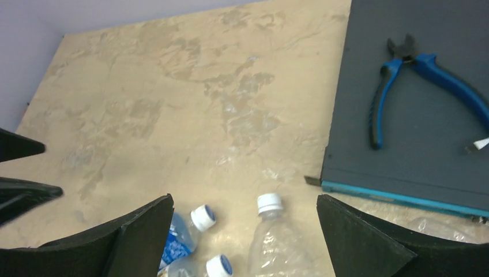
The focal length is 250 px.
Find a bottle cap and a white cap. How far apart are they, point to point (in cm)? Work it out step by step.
Bottle cap: pixel (269, 201), depth: about 30.5 cm
White cap: pixel (202, 216), depth: about 32.1 cm
Offset across the image: about 8.7 cm
Depth offset = 32.1 - 30.5 = 1.6 cm
Total distance = sqrt(offset across the image^2 + depth offset^2) = sqrt(8.7^2 + 1.6^2) = 8.8 cm
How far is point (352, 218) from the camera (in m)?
0.10
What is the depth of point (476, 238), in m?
0.25
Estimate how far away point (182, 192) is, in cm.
38.3
